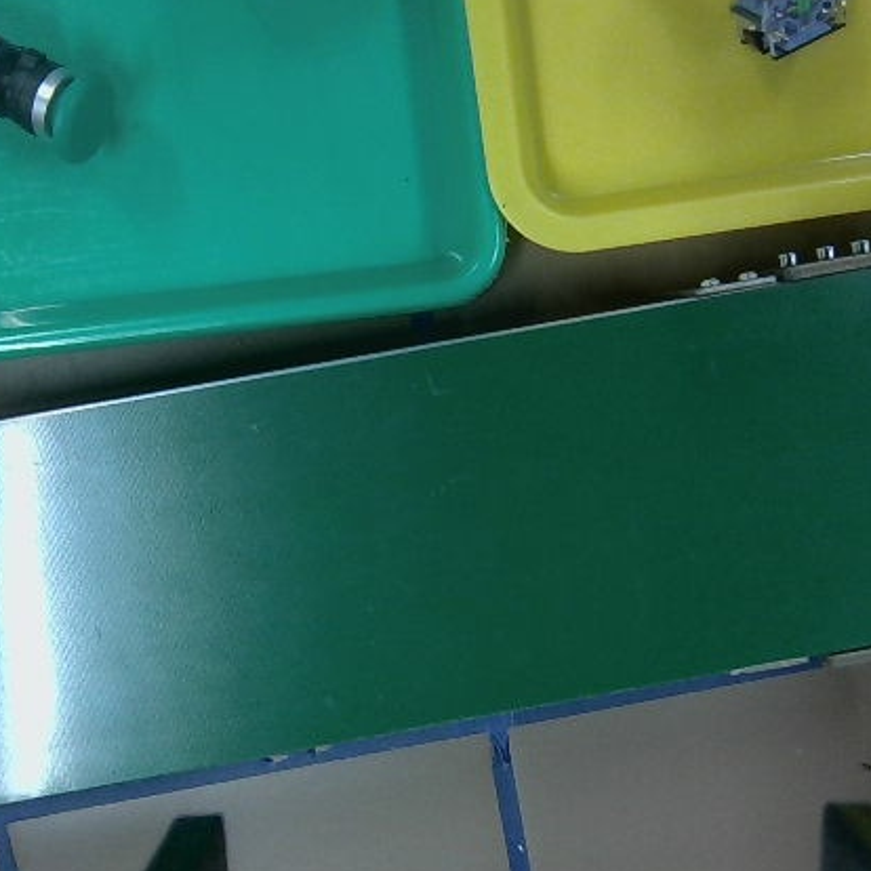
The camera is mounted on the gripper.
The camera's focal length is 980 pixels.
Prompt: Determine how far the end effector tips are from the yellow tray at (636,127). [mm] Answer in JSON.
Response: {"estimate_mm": 344}

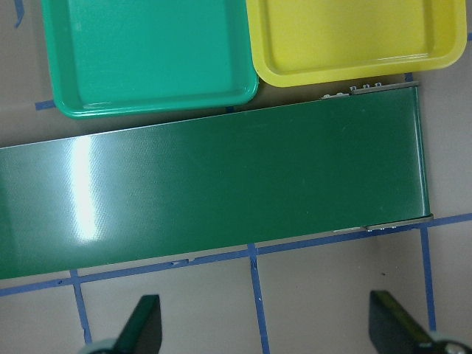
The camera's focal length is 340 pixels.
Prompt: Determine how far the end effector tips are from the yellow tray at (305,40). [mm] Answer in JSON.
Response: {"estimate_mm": 372}

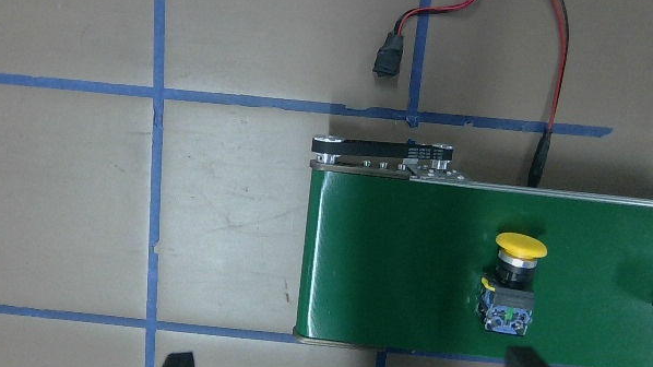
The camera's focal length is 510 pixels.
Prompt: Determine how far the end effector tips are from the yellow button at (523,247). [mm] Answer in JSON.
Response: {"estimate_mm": 287}

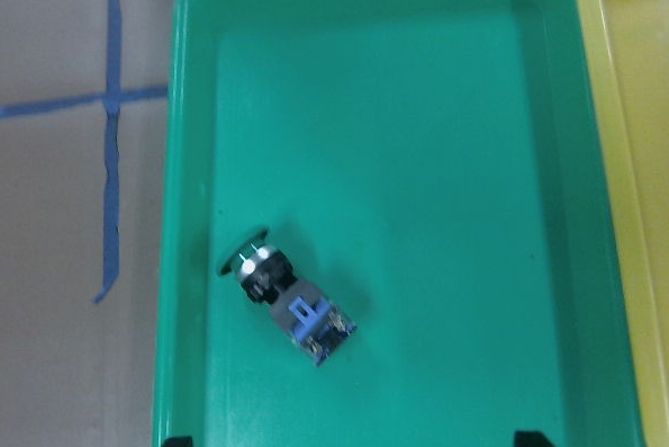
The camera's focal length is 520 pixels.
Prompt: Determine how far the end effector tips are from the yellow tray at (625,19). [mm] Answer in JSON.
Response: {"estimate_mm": 319}

